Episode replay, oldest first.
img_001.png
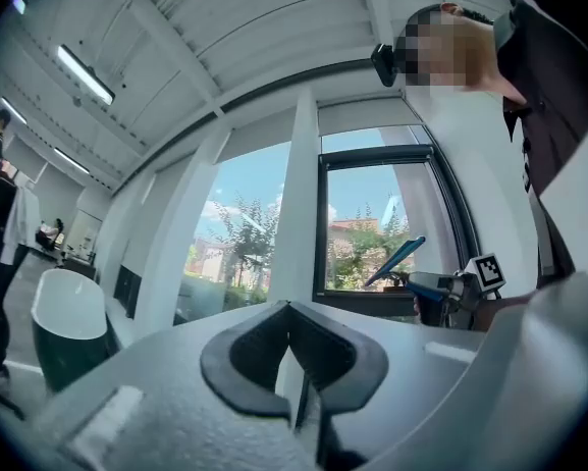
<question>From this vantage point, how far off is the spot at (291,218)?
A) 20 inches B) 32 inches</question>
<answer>A</answer>
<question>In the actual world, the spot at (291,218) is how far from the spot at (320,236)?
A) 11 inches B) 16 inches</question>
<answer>A</answer>
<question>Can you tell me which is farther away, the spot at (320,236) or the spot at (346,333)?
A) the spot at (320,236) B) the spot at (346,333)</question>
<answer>A</answer>
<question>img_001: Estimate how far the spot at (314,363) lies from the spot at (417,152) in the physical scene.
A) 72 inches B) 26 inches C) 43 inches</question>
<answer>C</answer>
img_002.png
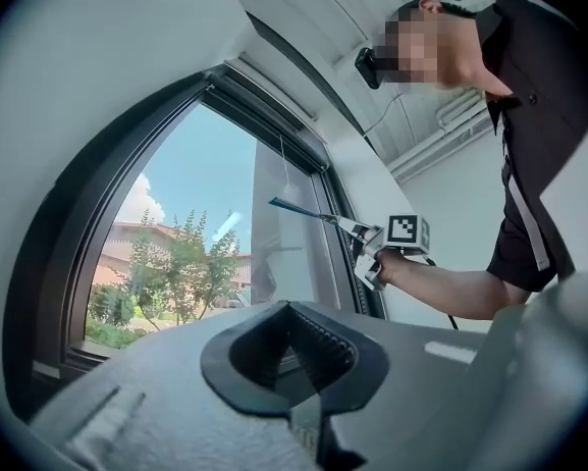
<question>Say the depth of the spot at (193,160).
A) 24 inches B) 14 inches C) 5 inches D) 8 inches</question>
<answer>B</answer>
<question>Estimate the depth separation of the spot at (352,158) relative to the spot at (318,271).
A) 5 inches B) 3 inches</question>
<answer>A</answer>
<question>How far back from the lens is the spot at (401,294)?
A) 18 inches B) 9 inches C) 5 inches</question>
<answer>A</answer>
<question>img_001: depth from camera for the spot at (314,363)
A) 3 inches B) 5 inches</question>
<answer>A</answer>
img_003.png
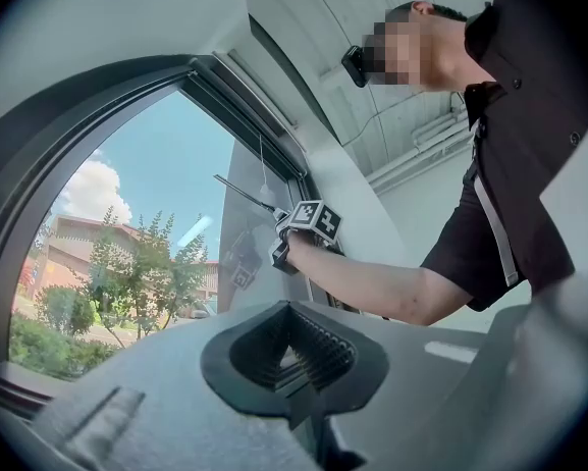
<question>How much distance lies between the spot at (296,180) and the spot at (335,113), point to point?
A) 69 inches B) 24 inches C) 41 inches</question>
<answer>C</answer>
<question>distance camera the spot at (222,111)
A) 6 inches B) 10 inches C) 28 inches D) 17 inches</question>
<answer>D</answer>
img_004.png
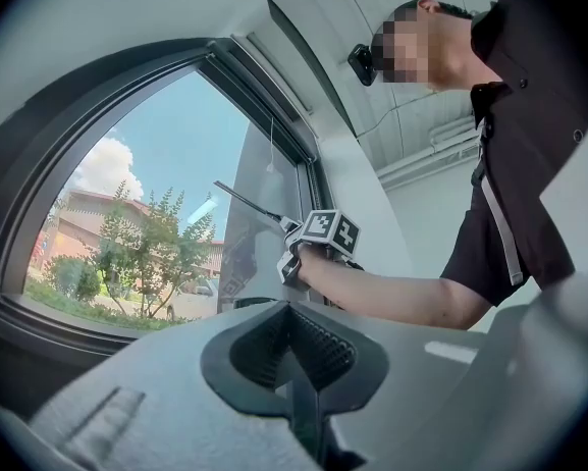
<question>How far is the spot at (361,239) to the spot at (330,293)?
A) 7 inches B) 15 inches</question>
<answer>B</answer>
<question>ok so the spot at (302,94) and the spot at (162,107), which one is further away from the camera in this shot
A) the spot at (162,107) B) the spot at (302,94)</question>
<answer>B</answer>
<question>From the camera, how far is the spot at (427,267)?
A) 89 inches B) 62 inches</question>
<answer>B</answer>
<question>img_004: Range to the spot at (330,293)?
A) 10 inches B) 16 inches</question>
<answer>A</answer>
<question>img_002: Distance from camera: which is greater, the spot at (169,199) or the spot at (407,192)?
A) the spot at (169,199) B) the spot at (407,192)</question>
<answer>B</answer>
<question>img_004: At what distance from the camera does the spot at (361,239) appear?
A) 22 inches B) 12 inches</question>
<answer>A</answer>
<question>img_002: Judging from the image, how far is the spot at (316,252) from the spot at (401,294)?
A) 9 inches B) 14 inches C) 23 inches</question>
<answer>B</answer>
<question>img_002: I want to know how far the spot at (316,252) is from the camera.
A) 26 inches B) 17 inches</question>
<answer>A</answer>
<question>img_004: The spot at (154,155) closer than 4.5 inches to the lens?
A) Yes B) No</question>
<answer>B</answer>
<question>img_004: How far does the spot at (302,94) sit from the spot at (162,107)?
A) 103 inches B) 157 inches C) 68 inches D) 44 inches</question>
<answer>D</answer>
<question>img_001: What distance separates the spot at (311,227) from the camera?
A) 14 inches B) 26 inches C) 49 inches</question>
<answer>B</answer>
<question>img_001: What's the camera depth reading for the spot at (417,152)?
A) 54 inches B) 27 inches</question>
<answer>B</answer>
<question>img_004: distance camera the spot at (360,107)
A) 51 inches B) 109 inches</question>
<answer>A</answer>
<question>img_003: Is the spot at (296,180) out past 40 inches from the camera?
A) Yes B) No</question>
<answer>B</answer>
